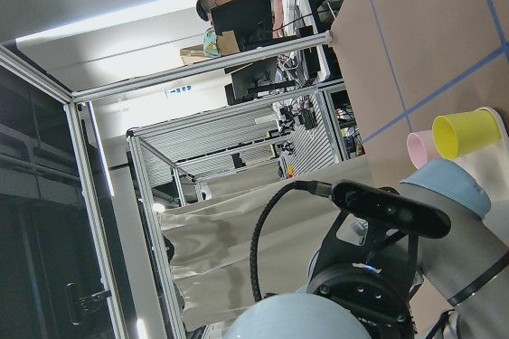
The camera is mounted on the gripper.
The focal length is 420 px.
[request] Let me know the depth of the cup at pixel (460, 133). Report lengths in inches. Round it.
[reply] 26 inches
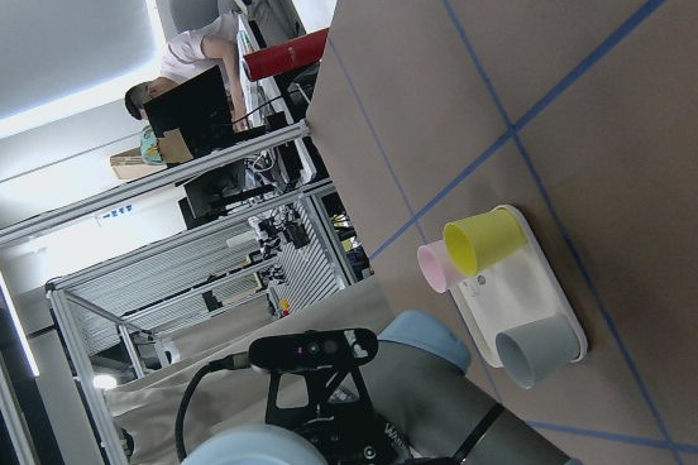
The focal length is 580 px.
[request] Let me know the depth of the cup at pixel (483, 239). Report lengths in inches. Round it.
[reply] 29 inches
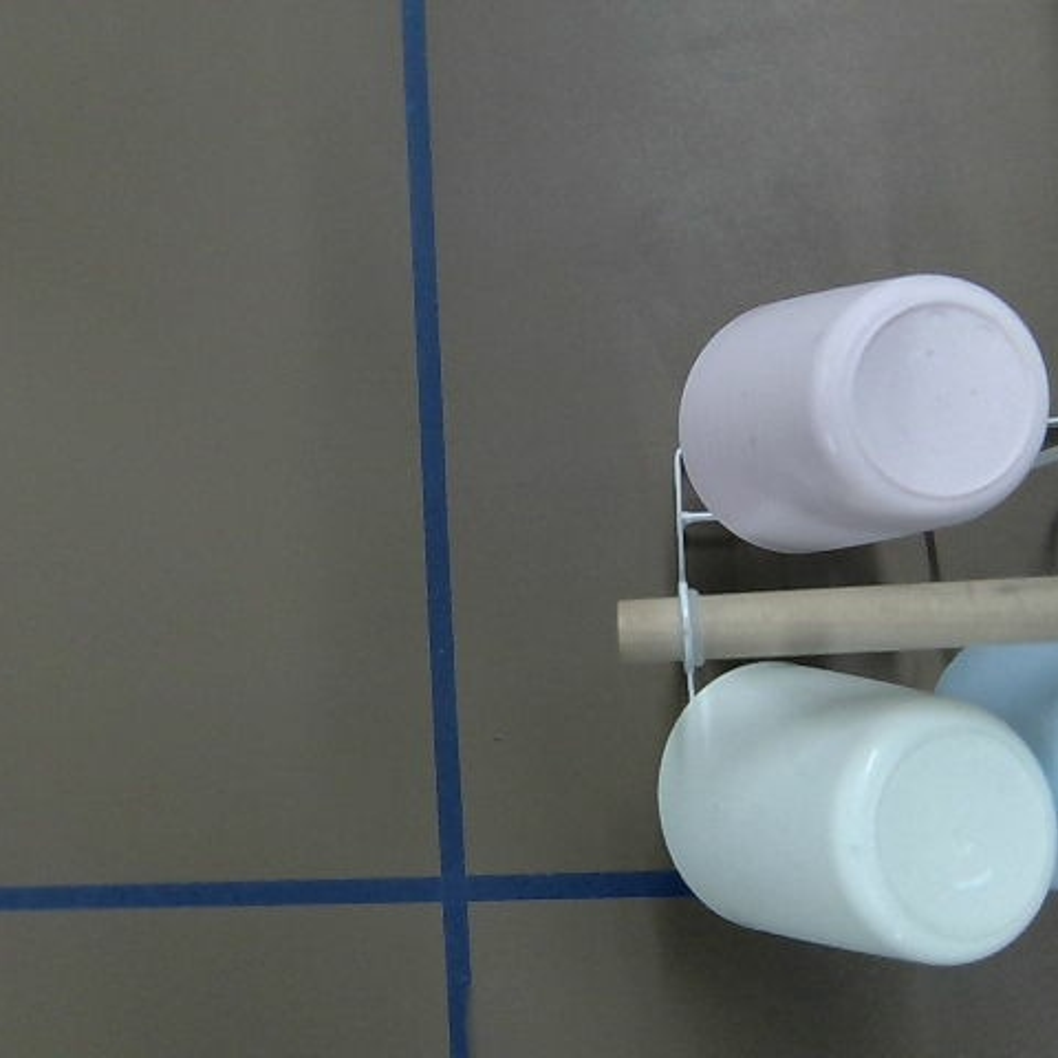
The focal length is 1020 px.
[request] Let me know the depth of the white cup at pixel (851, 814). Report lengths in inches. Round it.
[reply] 9 inches
